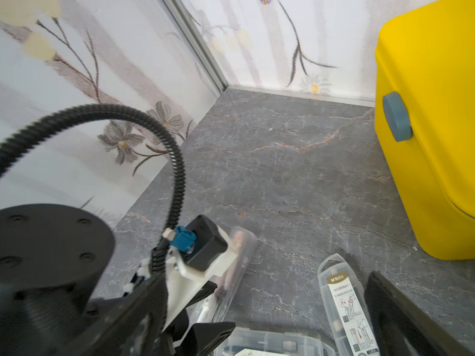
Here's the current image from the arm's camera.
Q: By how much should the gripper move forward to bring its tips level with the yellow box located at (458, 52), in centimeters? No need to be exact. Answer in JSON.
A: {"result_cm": 13}
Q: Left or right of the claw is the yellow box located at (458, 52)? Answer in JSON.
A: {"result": "right"}
